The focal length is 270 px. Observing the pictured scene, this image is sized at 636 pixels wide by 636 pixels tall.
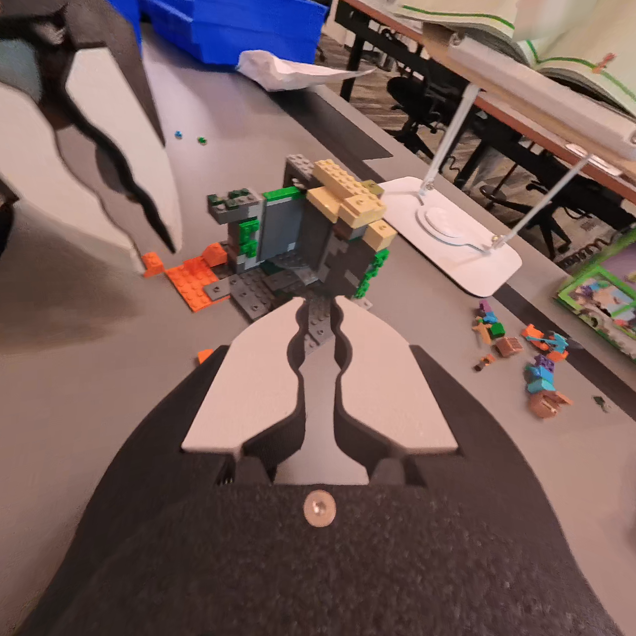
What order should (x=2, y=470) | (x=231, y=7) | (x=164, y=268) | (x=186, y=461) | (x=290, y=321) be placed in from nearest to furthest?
(x=186, y=461) < (x=290, y=321) < (x=2, y=470) < (x=164, y=268) < (x=231, y=7)

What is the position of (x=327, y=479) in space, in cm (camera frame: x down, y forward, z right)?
(10.4, 17.4, 0.6)

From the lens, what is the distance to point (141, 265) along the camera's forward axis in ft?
0.507

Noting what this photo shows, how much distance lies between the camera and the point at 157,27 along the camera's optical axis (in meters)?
0.516

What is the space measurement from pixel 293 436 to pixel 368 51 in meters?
5.877

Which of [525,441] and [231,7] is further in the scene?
[231,7]

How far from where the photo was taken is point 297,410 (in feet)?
0.237

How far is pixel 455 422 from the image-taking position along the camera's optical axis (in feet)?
0.226

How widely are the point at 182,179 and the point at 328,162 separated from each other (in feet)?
0.626

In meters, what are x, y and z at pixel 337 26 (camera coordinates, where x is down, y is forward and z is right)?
(-4.445, 4.135, 0.298)

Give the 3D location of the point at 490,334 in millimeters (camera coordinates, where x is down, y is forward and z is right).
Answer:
(17, 286, 183)

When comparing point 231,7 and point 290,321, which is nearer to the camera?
point 290,321

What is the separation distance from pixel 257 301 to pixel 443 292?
0.216m

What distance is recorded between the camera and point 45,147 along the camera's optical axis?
0.114 m

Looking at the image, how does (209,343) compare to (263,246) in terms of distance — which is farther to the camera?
(263,246)

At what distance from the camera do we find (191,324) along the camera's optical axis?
0.690 ft

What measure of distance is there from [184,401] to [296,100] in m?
0.645

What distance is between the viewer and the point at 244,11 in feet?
1.508

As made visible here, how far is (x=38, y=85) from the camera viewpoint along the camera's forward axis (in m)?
0.129

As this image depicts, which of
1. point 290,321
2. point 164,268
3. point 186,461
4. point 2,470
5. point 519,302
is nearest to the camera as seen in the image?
point 186,461

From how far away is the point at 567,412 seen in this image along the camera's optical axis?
10.24 inches

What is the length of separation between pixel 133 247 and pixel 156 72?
496mm

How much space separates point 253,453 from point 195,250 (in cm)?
23.2
